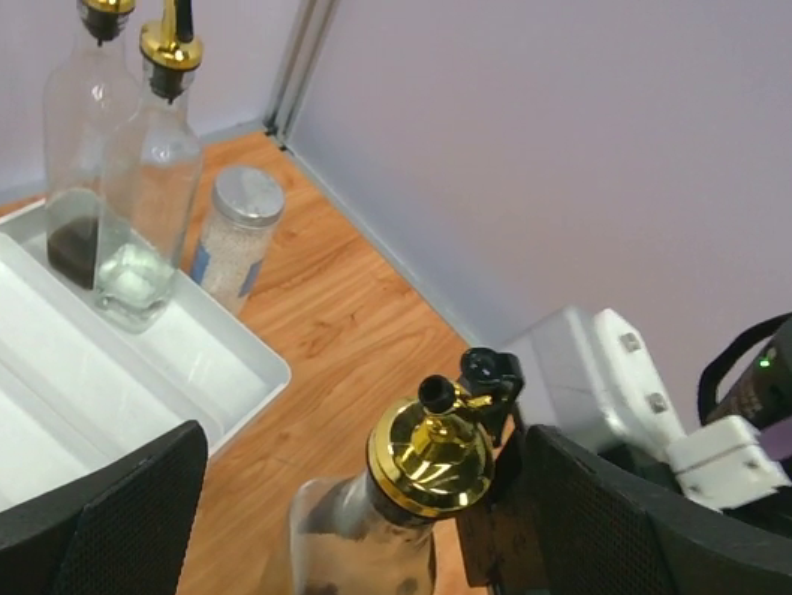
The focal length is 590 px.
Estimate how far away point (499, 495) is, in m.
0.22
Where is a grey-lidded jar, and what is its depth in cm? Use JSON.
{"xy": [235, 233], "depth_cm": 46.8}
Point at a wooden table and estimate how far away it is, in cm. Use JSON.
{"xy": [358, 330], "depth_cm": 63.8}
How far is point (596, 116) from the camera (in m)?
0.56
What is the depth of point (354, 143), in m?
0.74
